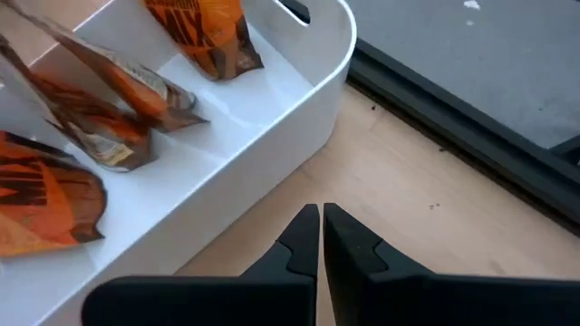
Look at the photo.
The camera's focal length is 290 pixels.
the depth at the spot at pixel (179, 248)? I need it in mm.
146
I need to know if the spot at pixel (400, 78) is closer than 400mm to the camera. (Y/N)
Y
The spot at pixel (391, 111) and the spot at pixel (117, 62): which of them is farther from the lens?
spot at pixel (391, 111)
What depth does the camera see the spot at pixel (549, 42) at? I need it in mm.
175
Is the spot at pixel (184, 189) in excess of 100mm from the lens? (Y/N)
Y
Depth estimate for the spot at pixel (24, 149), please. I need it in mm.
168
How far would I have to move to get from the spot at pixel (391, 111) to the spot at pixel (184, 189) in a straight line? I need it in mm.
140
